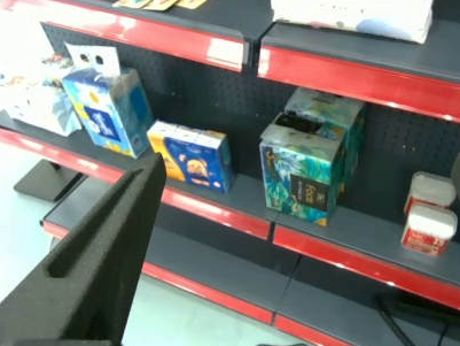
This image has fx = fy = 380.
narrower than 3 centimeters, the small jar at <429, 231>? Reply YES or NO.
NO.
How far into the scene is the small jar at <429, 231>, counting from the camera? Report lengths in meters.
I'd estimate 0.658 meters.
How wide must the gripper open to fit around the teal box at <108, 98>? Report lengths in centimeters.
My estimate is 14.5 centimeters.
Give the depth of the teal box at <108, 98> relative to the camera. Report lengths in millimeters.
730 millimeters or so.
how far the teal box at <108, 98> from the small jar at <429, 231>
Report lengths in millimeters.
Roughly 645 millimeters in a straight line.
